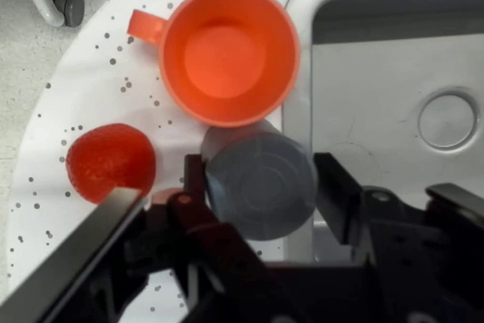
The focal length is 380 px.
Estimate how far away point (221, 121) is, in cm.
16.1
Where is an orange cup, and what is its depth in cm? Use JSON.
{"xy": [227, 58], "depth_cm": 19.5}
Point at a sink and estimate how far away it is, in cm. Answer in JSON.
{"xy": [366, 76], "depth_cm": 25.9}
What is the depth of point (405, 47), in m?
0.255
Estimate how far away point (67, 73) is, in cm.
20.3
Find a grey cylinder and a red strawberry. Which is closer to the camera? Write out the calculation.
Grey cylinder: at (260, 192), depth ~ 14.4 cm
Red strawberry: at (111, 162), depth ~ 17.7 cm
Depths: 14.4 < 17.7
Closer to the camera: grey cylinder
